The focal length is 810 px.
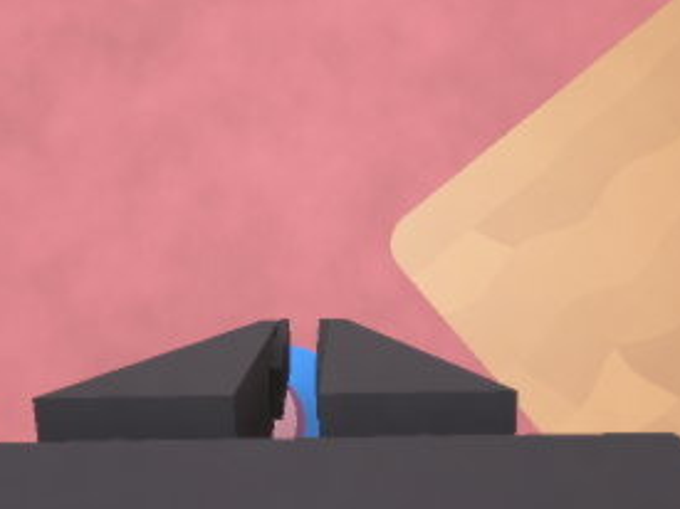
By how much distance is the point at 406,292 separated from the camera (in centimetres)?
36.6

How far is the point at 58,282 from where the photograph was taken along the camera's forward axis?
1.281 ft

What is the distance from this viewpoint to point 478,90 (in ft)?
1.26

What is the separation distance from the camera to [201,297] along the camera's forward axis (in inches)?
14.92

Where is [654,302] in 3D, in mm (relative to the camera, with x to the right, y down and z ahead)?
(138, 21, 351)

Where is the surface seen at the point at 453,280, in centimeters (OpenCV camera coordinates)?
(5.2, 1.2, 36.5)

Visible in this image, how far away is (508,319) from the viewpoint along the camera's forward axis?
35.7 centimetres

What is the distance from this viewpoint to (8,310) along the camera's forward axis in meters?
0.39

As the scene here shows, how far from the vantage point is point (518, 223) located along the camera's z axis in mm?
367

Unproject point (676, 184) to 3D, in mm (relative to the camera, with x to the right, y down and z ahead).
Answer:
(153, -32, 362)

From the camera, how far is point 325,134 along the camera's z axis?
1.281ft

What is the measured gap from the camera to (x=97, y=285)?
0.39 metres
